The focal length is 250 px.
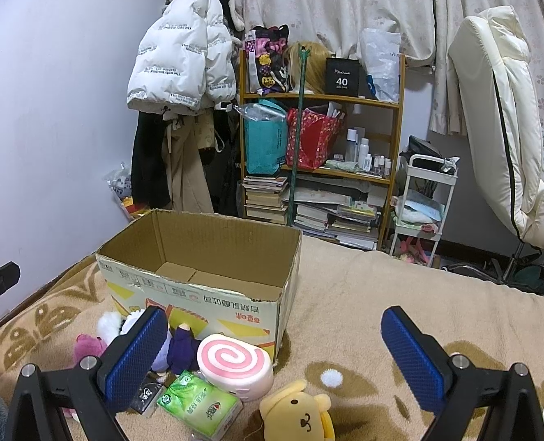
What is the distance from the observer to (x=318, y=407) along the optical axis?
18.7 cm

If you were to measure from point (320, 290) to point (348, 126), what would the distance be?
1.05 m

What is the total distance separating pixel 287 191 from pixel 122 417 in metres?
1.10

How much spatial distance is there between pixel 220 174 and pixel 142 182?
0.40m

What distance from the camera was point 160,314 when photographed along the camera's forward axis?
3.72 inches

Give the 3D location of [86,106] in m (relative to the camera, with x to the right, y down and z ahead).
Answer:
(-0.883, -0.560, 0.876)

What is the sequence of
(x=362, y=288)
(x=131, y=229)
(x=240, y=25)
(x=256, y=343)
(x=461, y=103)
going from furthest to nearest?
(x=240, y=25), (x=461, y=103), (x=362, y=288), (x=131, y=229), (x=256, y=343)

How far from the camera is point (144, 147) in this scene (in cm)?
99.7

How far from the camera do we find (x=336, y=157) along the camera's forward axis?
1.19 metres

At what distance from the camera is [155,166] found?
1.04 meters

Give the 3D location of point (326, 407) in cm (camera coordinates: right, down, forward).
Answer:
(5.2, 17.8, 19.0)

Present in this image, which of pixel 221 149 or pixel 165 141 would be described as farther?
pixel 221 149

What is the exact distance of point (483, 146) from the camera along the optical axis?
0.67m

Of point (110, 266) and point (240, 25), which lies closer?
point (110, 266)

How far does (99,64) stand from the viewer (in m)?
0.85

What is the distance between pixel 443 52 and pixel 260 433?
138.0 cm

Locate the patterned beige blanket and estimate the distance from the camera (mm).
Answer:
[358,291], 394 mm

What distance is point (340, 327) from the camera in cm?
32.3
